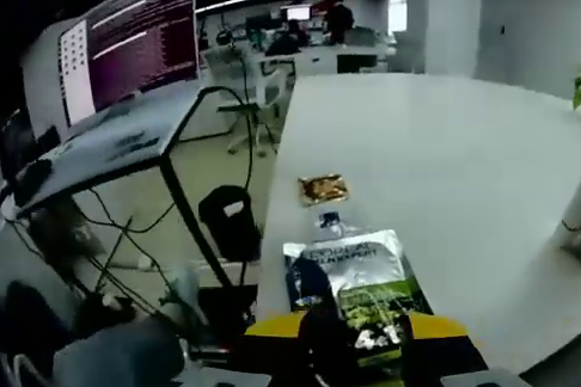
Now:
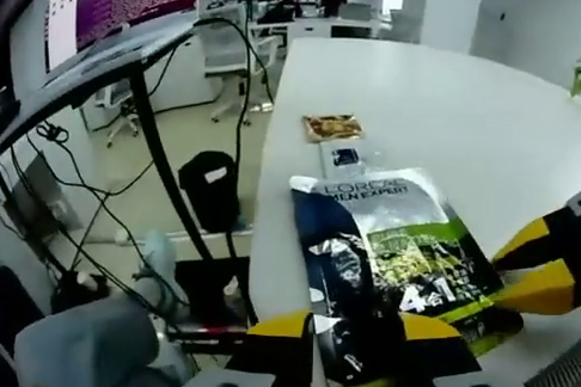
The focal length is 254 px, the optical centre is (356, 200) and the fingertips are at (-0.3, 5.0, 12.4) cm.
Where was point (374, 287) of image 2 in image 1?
[340, 329]
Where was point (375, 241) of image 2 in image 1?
[343, 297]
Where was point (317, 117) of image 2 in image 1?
[310, 179]
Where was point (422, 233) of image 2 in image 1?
[380, 290]
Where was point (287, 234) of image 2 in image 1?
[280, 289]
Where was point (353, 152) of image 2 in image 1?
[336, 215]
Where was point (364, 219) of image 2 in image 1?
[336, 279]
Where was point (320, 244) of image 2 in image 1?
[304, 298]
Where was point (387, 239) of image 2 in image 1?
[352, 295]
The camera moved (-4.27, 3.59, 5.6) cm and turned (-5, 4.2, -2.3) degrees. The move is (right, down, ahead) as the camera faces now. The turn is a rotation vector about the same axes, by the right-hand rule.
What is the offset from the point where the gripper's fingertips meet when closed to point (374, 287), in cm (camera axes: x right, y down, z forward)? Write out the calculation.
Match in image 1: (340, 329)
Lens distortion: too large to triangulate
Depth ≈ 13.7 cm
Right of the camera ≈ 1.0 cm
Down from the camera ≈ 4.9 cm
From the fingertips = (right, down, depth) − fingertips = (1.0, 4.9, 13.7) − (-0.3, 5.0, 12.4) = (1.3, -0.1, 1.3) cm
Between the fingers? maybe
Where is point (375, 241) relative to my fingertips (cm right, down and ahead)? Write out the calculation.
Match in image 1: (343, 297)
Lens distortion: small
With the camera's turn undone = (343, 297) rotated by (5, -4.2, 2.3) degrees = (321, 272)
Shift in x = 321 − 375 = -54 px
Pixels from centre = 321 − 356 = -35 px
Depth = (focal length × move right − pixels from centre × move ahead) ÷ shift = (254 × (-4.27) − (-35) × 5.6) ÷ (-54) = (-1084.58 − (-196)) ÷ (-54) = -888.58 ÷ (-54) = 16.5 cm
Right of the camera = (x − centre x) × depth ÷ focal length = (375 − 356) × 16.5 ÷ 254 = 1.2 cm
Down from the camera = (y − centre y) × depth ÷ focal length = (241 − 200) × 16.5 ÷ 254 = 2.7 cm
From the fingertips = (right, down, depth) − fingertips = (1.2, 2.7, 16.5) − (-0.3, 5.0, 12.4) = (1.5, -2.3, 4.1) cm
Between the fingers? no
